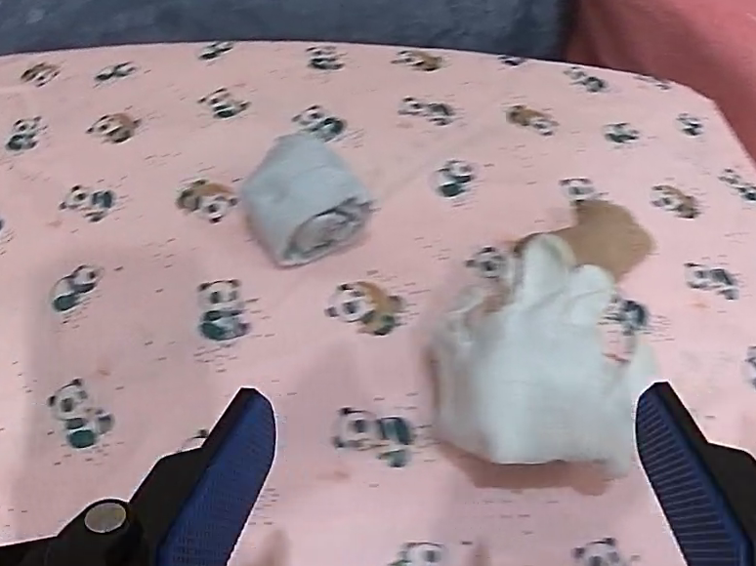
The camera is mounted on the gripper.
distance camera the small rolled grey-blue wad
A) 28.7 cm
B) 56.6 cm
A
I'm curious how wide the crumpled white tissue is.
A) 1.0 cm
B) 9.8 cm
C) 4.5 cm
D) 2.1 cm
B
How far apart are the crumpled white tissue at (541, 366) and the torn brown paper scrap at (614, 236) in real space, point to point?
A) 10.8 cm
B) 35.5 cm
C) 19.6 cm
A
How broad is the small rolled grey-blue wad?
A) 3.3 cm
B) 6.1 cm
C) 11.2 cm
B
Order the torn brown paper scrap and the crumpled white tissue by distance to the camera: which is closest?
A) the torn brown paper scrap
B) the crumpled white tissue
B
